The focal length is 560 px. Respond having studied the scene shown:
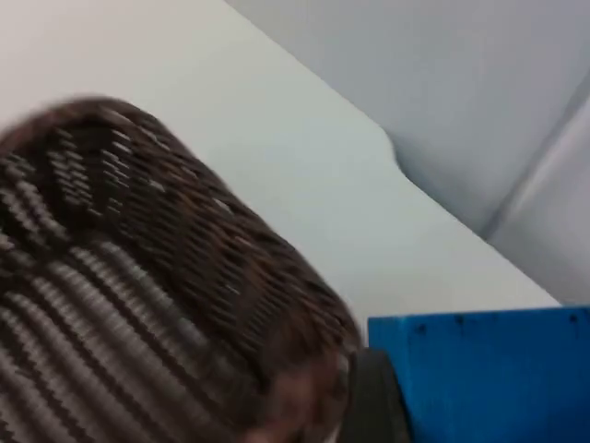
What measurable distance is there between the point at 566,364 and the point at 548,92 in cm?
38.2

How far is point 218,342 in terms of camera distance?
432mm

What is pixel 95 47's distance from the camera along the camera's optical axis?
59.6 centimetres

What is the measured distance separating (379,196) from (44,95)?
0.34 meters

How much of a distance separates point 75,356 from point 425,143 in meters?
0.37

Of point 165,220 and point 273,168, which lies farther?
point 273,168

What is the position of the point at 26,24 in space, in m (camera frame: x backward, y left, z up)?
(-0.602, 0.284, 0.226)

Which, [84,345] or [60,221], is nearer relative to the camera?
[84,345]

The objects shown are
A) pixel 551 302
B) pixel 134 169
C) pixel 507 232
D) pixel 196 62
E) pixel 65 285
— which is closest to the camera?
pixel 134 169

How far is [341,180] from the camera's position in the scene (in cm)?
54.2

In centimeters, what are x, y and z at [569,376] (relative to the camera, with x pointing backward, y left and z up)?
(-9.8, -4.8, -2.4)

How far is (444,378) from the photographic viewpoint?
0.321 feet

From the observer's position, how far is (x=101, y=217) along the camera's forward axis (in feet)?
1.54

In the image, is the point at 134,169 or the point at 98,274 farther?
the point at 98,274

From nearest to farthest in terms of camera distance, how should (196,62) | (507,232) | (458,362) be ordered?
(458,362)
(507,232)
(196,62)

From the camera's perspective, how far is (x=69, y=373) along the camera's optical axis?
1.341 ft

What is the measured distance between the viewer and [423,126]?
21.41 inches

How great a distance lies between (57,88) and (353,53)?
0.964 ft

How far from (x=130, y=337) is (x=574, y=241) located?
1.241 feet

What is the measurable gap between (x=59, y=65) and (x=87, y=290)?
265 mm

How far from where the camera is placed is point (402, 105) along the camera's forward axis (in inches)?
21.58

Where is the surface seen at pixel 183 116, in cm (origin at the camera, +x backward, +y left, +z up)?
(-56.1, 10.9, 12.0)

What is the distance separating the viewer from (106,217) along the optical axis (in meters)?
0.47
